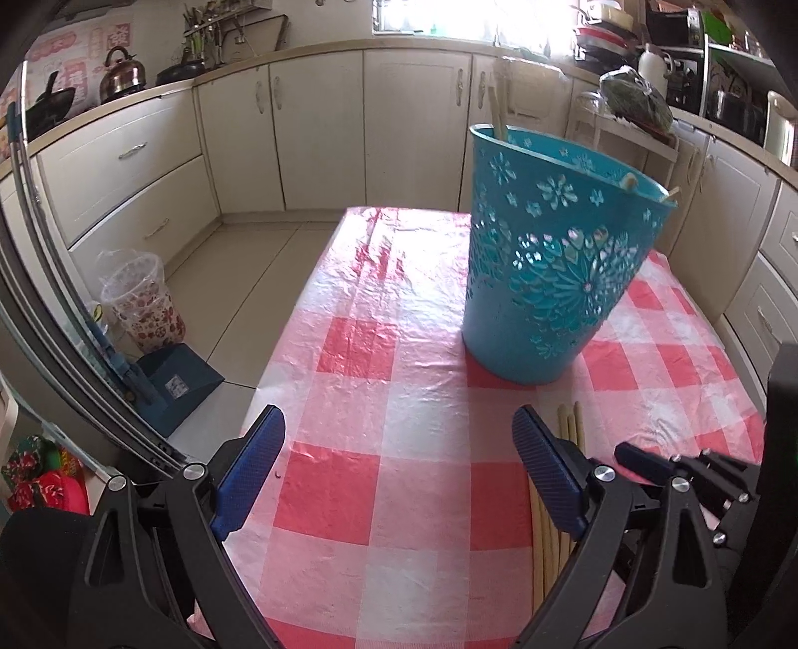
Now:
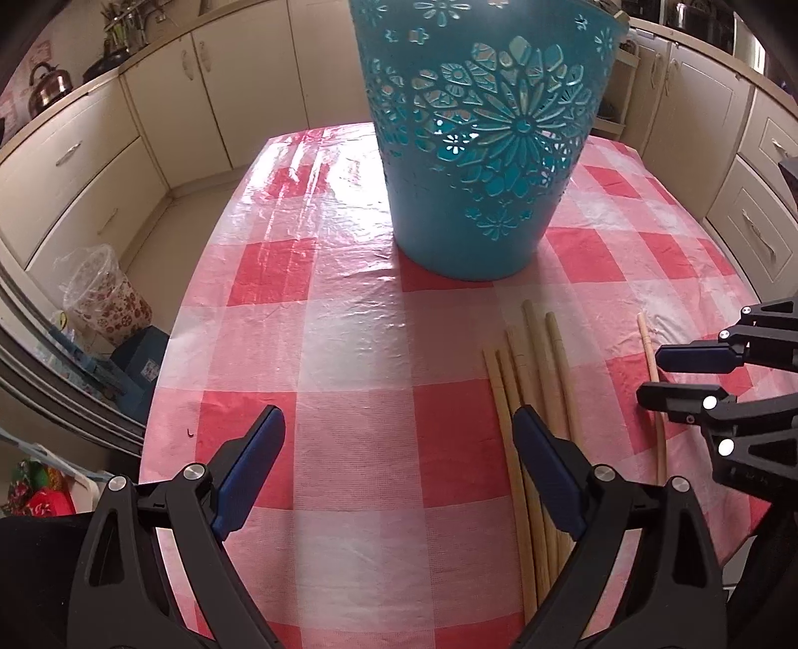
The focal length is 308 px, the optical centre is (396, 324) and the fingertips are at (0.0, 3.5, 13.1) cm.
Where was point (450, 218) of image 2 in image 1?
[518, 339]
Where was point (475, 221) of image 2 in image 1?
[535, 344]
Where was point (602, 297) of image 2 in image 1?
[617, 403]
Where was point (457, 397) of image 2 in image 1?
[501, 473]
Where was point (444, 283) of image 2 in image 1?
[499, 383]
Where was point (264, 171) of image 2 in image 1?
[346, 244]
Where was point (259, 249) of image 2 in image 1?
[345, 324]
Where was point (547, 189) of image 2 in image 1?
[592, 327]
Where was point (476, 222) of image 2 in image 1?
[536, 345]
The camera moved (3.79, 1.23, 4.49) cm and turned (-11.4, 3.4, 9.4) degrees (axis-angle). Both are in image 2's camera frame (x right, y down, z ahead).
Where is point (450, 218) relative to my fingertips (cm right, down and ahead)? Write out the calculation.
In image 1: (518, 339)
Lens distortion: too large to triangulate
Depth by eye ≈ 14.3 cm
Right of the camera ≈ 2.7 cm
Down from the camera ≈ -5.2 cm
From the fingertips = (right, down, depth) − fingertips = (2.7, -5.2, 14.3) − (0.0, 3.5, 13.1) = (2.7, -8.7, 1.2) cm
If I closed now, would that point be between the fingertips? no
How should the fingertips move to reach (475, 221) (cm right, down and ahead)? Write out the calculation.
In image 1: (535, 344)
Lens distortion: too large to triangulate
Depth by eye ≈ 13.9 cm
Right of the camera ≈ 3.8 cm
Down from the camera ≈ -5.0 cm
From the fingertips = (right, down, depth) − fingertips = (3.8, -5.0, 13.9) − (0.0, 3.5, 13.1) = (3.8, -8.5, 0.8) cm
If I closed now, would that point be between the fingertips? no
